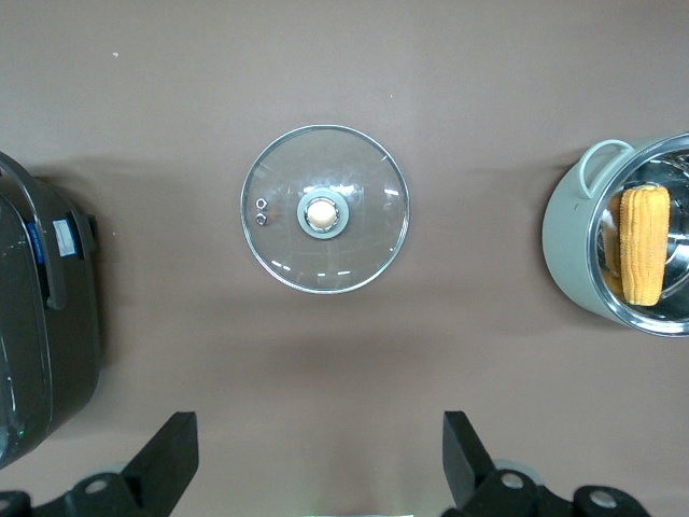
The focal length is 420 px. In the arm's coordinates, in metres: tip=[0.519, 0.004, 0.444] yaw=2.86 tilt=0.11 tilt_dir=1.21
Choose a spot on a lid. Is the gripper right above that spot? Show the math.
Lid: pixel (324, 194)
Spot straight below the gripper: (343, 245)
Gap right in the image ≈ -0.024 m
Gap up in the image ≈ 0.074 m
Image right, in the arm's axes = (cos(yaw), sin(yaw)) = (cos(2.86), sin(2.86)) = (-0.961, 0.278)
Image up, in the arm's axes = (-sin(yaw), cos(yaw)) = (-0.278, -0.961)
Move = gap right · image right + gap up · image up = -0.024 · (-0.961, 0.278) + 0.074 · (-0.278, -0.961) = (0.002, -0.078) m
New position = tip + move = (0.519, 0.004) + (0.002, -0.078) = (0.521, -0.074) m
Length of the move = √(0.002² + (-0.078)²) = 0.078 m
Lined up (within 0.02 m)? 0.078 ≥ 0.02, so no
